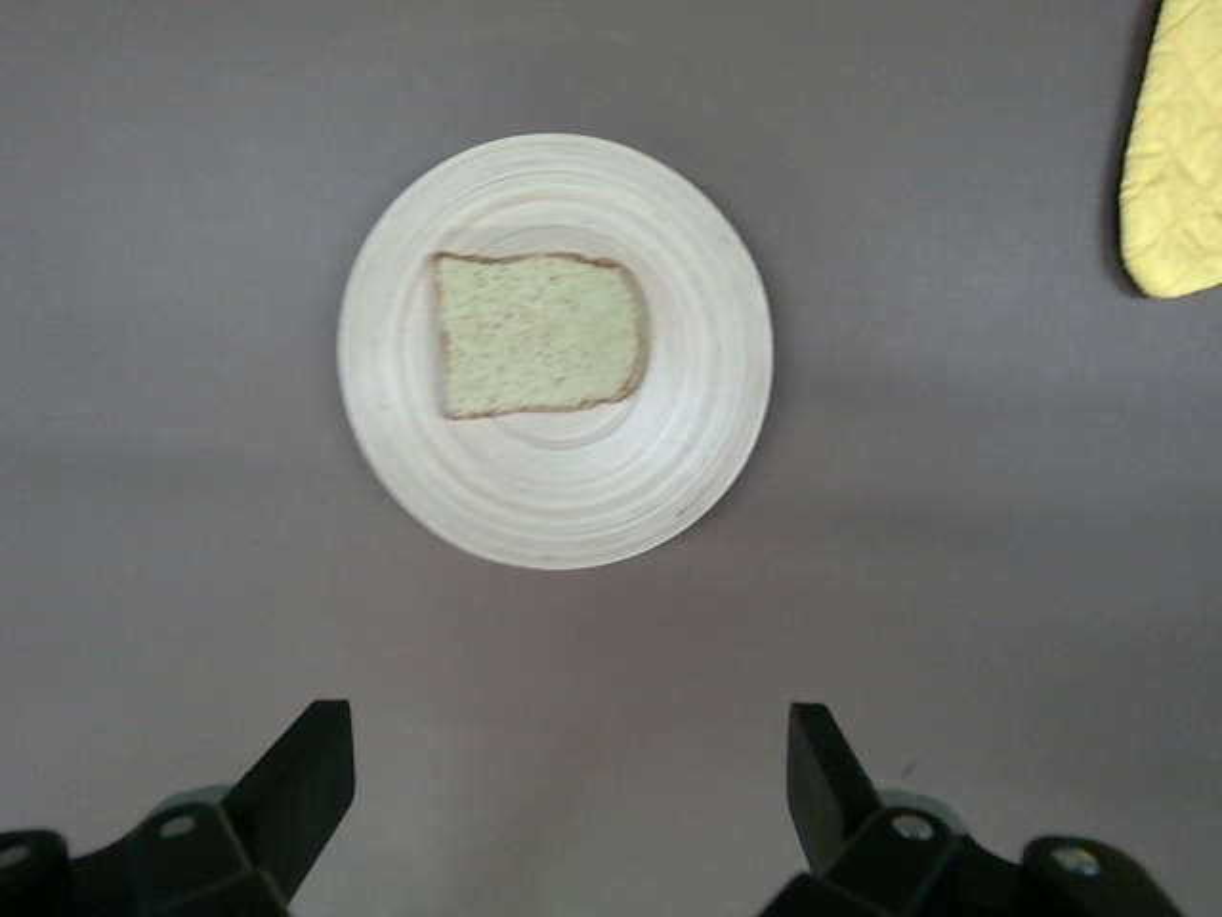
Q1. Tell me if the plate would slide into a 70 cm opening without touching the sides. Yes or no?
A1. yes

